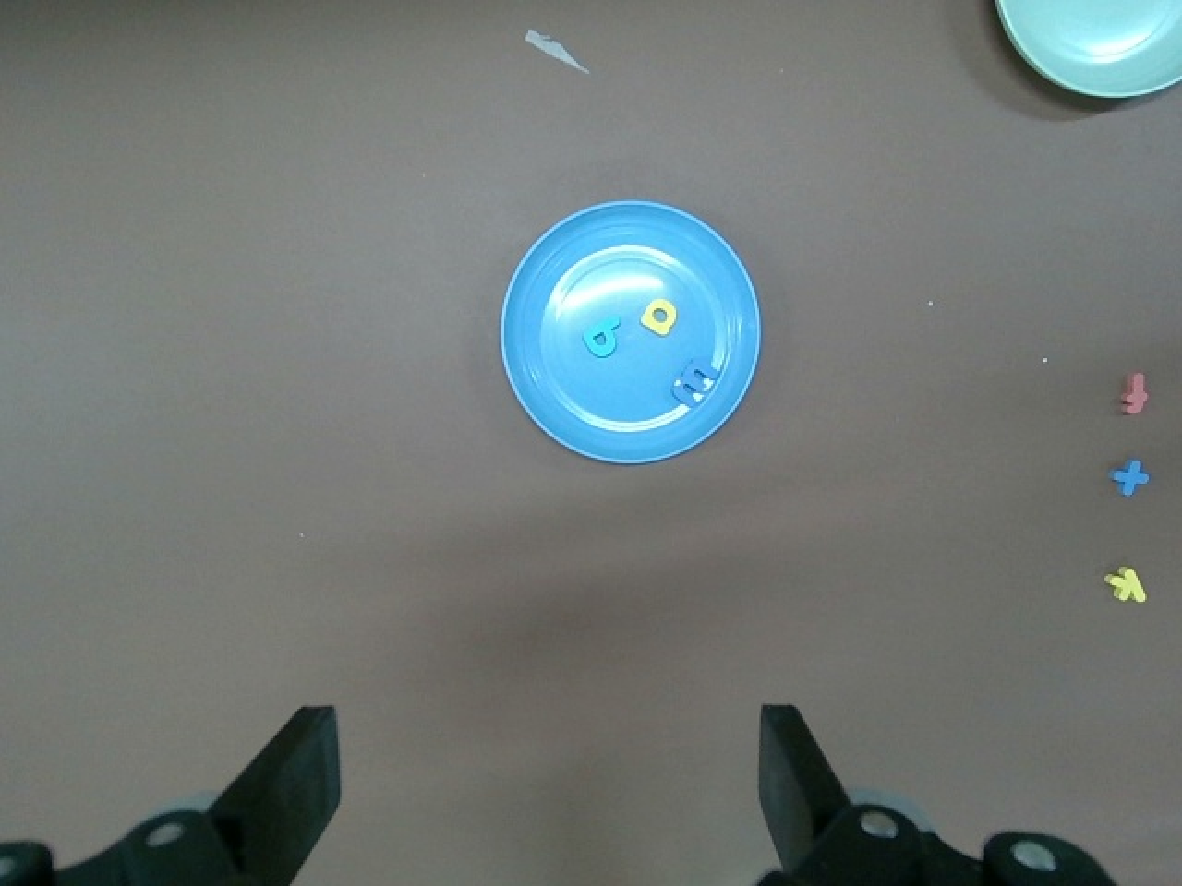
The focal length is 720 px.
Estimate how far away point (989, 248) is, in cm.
56.8
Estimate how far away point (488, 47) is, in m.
0.537
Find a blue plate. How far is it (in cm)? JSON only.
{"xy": [630, 322], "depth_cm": 55.9}
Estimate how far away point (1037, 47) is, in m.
0.539
